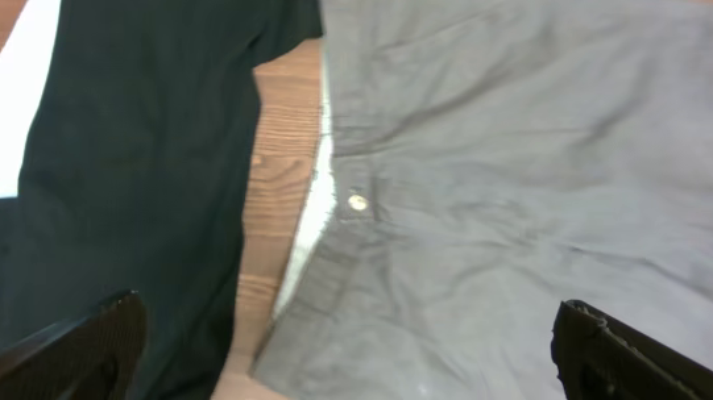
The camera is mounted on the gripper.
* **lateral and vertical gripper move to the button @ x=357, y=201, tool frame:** Right by 0.2 inches, down by 6.3 inches.
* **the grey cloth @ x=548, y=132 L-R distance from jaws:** Right by 8.5 inches.
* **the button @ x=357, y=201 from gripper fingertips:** 13.8 inches.
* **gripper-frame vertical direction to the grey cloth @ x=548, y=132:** Down.
